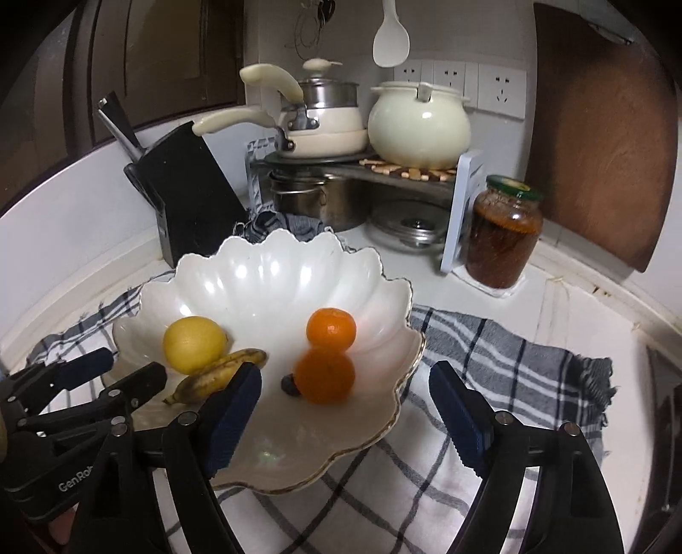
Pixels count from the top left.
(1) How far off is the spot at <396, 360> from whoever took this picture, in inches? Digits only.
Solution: 7.6
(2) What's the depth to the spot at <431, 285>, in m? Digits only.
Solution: 0.342
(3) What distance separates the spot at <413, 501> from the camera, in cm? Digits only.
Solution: 14.0
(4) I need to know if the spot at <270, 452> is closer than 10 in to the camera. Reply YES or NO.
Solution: YES
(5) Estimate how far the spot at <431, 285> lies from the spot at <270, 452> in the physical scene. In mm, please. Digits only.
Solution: 278
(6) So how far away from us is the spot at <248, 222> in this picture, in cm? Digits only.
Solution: 43.5
